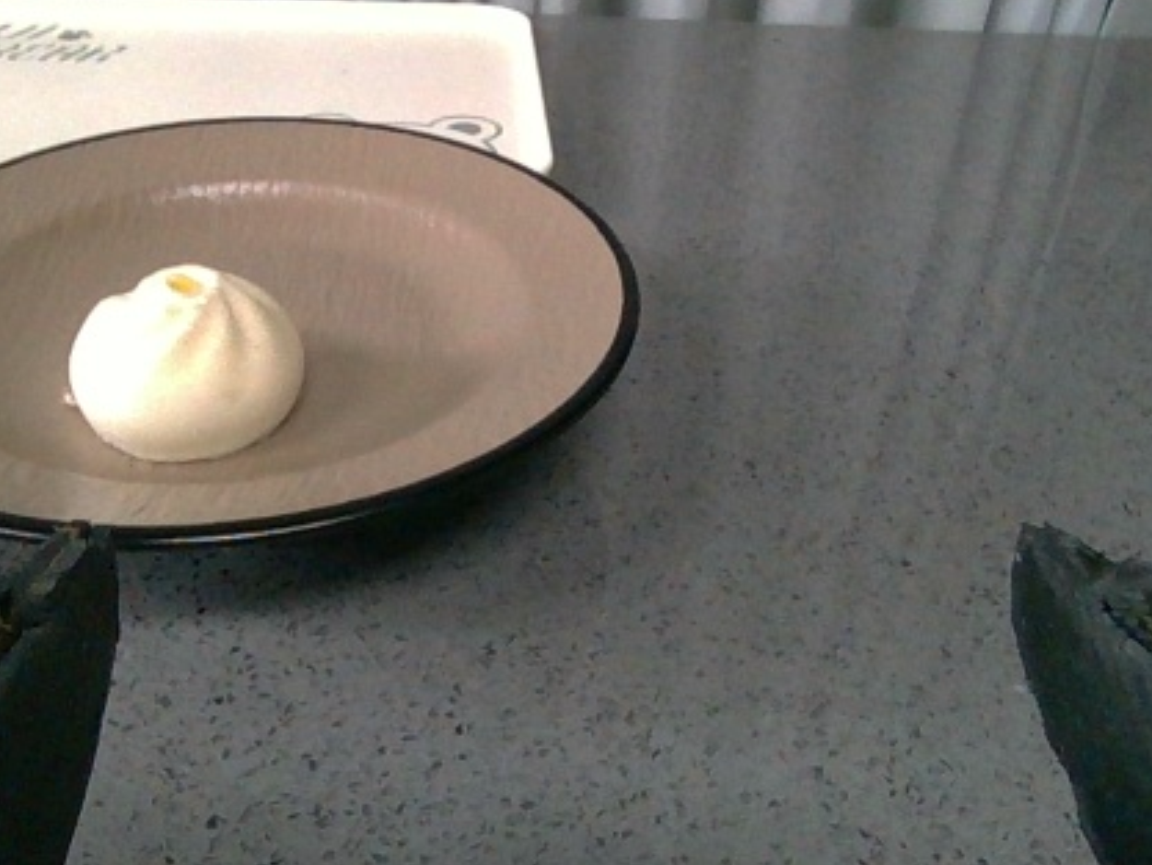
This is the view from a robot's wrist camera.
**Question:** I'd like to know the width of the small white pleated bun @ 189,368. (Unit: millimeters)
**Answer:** Roughly 56 millimeters.

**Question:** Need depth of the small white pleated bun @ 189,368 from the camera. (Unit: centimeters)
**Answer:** Roughly 26.0 centimeters from the viewpoint.

